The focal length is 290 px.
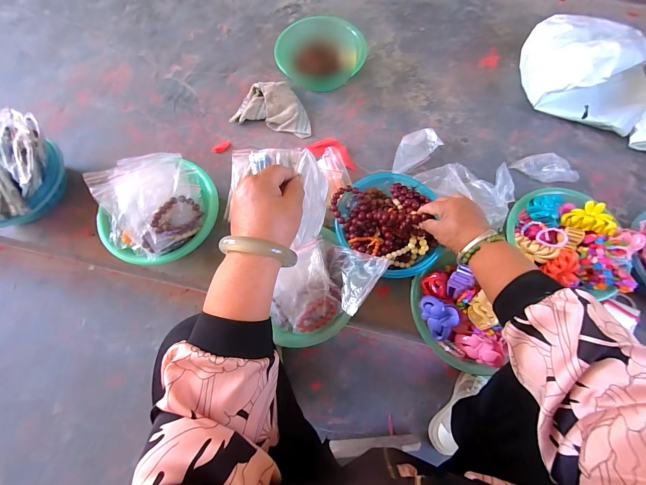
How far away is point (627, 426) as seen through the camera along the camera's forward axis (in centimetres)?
21.6

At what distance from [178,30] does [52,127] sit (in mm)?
460

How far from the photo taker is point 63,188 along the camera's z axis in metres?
0.658

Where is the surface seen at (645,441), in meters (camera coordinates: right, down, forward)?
(0.233, 0.144, 0.207)

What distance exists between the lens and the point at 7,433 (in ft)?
2.290

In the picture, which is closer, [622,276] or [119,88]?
[622,276]

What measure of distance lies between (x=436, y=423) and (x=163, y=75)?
1158 mm

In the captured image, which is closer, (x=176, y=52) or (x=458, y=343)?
(x=458, y=343)

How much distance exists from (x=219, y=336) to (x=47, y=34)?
1.203m

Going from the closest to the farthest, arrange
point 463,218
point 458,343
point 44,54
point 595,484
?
point 595,484 < point 463,218 < point 458,343 < point 44,54

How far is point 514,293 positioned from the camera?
1.115 feet

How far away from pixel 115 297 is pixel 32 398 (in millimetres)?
299

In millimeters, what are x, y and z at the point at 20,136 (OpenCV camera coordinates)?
(-568, -200, 537)

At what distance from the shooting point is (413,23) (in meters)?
0.914

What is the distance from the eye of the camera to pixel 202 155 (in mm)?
720

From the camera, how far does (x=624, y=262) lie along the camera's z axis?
0.537 metres

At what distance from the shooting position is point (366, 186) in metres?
0.610

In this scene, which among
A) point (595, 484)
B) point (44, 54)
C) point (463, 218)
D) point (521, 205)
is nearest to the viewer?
point (595, 484)

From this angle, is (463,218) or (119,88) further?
(119,88)

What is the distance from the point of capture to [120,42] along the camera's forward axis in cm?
86.4

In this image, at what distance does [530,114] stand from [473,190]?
32.2 centimetres

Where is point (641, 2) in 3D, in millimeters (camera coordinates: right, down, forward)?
(1063, -798, 953)

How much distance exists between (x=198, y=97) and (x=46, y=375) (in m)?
0.829
